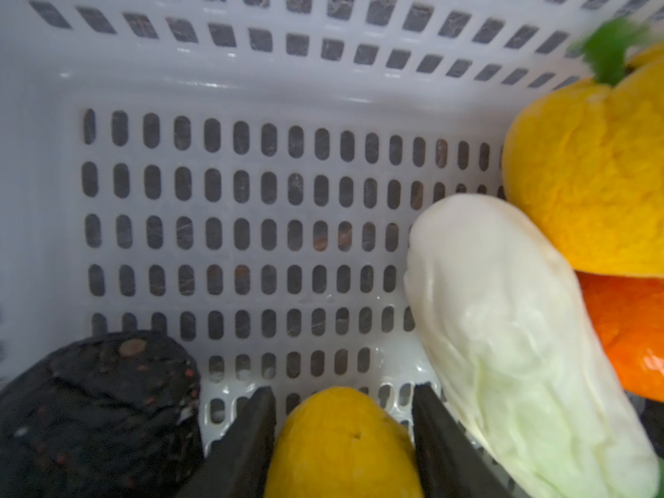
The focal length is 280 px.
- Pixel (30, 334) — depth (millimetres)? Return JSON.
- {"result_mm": 97}
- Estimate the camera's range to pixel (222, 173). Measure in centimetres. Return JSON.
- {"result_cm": 9.8}
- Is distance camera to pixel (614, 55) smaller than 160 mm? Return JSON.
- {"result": true}
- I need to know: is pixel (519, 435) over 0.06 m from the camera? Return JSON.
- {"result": true}
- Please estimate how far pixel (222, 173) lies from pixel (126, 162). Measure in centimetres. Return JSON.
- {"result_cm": 3.0}
